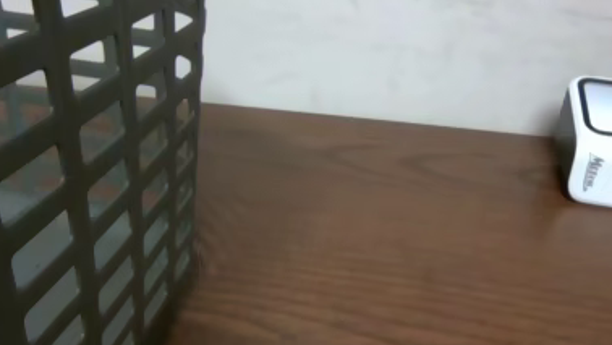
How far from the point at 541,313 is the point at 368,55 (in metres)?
0.347

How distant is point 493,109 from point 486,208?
0.183 metres

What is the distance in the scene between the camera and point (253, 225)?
1.372 feet

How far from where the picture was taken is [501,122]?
1.970ft

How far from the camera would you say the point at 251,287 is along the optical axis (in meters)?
0.356

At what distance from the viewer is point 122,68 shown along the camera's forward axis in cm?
19.4

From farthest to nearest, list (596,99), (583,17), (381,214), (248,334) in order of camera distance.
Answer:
(583,17)
(596,99)
(381,214)
(248,334)

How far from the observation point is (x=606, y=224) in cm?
44.1

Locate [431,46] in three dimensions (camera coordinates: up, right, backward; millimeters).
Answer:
(138, 138, -572)

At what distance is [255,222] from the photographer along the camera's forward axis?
423 millimetres

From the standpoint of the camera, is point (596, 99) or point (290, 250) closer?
point (290, 250)

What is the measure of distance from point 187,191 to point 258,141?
0.263 m

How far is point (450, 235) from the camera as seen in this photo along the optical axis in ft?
1.371

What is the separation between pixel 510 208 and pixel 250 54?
332 mm

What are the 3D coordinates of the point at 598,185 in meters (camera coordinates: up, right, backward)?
(-0.011, 0.267, -0.455)

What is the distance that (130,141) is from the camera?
0.205 m

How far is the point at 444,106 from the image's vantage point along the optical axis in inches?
23.67

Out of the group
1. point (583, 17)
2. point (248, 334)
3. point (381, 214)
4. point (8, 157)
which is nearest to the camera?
point (8, 157)

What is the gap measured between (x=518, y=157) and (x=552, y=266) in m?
0.186

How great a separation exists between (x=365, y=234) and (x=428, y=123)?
9.59 inches

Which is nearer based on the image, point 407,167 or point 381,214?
point 381,214

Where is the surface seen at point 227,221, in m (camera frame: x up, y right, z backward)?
(-0.039, -0.061, -0.421)

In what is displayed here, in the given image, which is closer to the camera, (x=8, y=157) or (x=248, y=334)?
(x=8, y=157)
